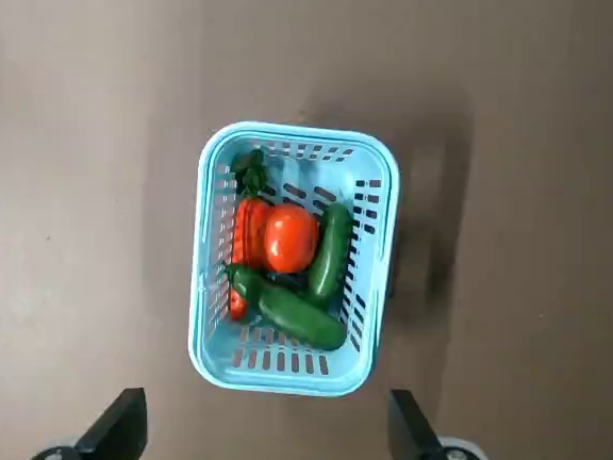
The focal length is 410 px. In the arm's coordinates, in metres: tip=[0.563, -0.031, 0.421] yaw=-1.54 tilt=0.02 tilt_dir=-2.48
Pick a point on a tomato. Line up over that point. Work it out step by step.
Tomato: pixel (290, 239)
Going straight down, the gripper lands at: (283, 255)
Gap right in the picture ≈ 0.009 m
Gap up in the picture ≈ 0.021 m
Picture right, in the arm's axes = (cos(yaw), sin(yaw)) = (cos(-1.54), sin(-1.54)) = (0.031, -1.000)
Picture up, in the arm's axes = (-sin(yaw), cos(yaw)) = (1.000, 0.031)
Move = gap right × picture right + gap up × picture up = 0.009 × (0.031, -1.000) + 0.021 × (1.000, 0.031) = (0.021, -0.008) m
Goal = tip + move = (0.563, -0.031) + (0.021, -0.008) = (0.584, -0.039) m
Distance to move = √(0.021² + (-0.008)²) = 0.022 m
Lined up already (within 0.02 m)? 0.022 ≥ 0.02, so no
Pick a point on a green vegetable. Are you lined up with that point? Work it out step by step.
Green vegetable: pixel (278, 305)
Going straight down, the gripper lands at: (283, 255)
Gap right in the picture ≈ -0.007 m
Gap up in the picture ≈ -0.061 m
Picture right, in the arm's axes = (cos(yaw), sin(yaw)) = (cos(-1.54), sin(-1.54)) = (0.031, -1.000)
Picture up, in the arm's axes = (-sin(yaw), cos(yaw)) = (1.000, 0.031)
Move = gap right × picture right + gap up × picture up = -0.007 × (0.031, -1.000) + (-0.061) × (1.000, 0.031) = (-0.061, 0.005) m
Goal = tip + move = (0.563, -0.031) + (-0.061, 0.005) = (0.502, -0.026) m
Distance to move = √((-0.061)² + 0.005²) = 0.061 m
Lined up (within 0.02 m)? 0.061 ≥ 0.02, so no
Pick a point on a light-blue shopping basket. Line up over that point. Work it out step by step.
Light-blue shopping basket: pixel (318, 167)
Going straight down, the gripper lands at: (283, 255)
Gap right in the picture ≈ 0.047 m
Gap up in the picture ≈ 0.109 m
Picture right, in the arm's axes = (cos(yaw), sin(yaw)) = (cos(-1.54), sin(-1.54)) = (0.031, -1.000)
Picture up, in the arm's axes = (-sin(yaw), cos(yaw)) = (1.000, 0.031)
Move = gap right × picture right + gap up × picture up = 0.047 × (0.031, -1.000) + 0.109 × (1.000, 0.031) = (0.110, -0.044) m
Goal = tip + move = (0.563, -0.031) + (0.110, -0.044) = (0.673, -0.075) m
Distance to move = √(0.110² + (-0.044)²) = 0.118 m
Lined up already (within 0.02 m)? 0.118 ≥ 0.02, so no
